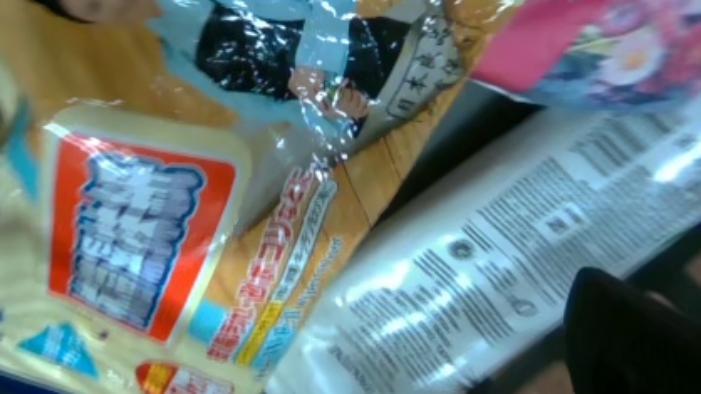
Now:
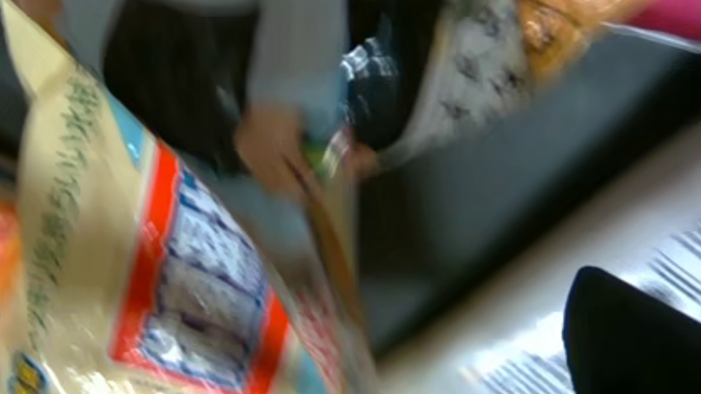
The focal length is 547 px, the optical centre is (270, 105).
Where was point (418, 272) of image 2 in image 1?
hidden
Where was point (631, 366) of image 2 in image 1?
on the gripper
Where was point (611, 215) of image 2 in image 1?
[443, 195]
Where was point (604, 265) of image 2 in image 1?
[435, 228]
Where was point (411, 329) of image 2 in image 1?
hidden
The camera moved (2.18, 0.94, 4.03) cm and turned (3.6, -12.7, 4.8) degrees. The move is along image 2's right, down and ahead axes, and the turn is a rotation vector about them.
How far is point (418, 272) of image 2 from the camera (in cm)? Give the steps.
Same point in image 1: hidden, so can't triangulate
Depth by eye ≈ 15.2 cm
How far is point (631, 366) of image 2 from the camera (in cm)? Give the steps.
Same point in image 1: it moves with the camera, so can't triangulate
Depth by eye ≈ 7.1 cm
